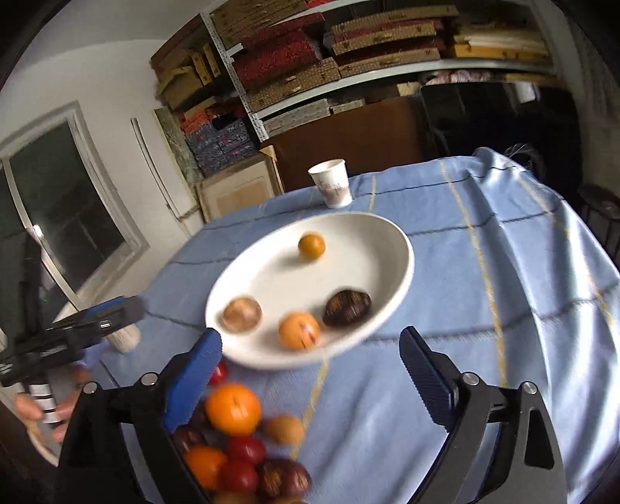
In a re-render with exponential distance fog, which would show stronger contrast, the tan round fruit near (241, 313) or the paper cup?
the tan round fruit

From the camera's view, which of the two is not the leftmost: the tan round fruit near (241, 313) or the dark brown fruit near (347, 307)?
the dark brown fruit

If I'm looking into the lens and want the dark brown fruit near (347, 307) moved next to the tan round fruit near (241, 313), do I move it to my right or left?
right

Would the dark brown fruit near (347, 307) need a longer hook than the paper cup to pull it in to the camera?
no

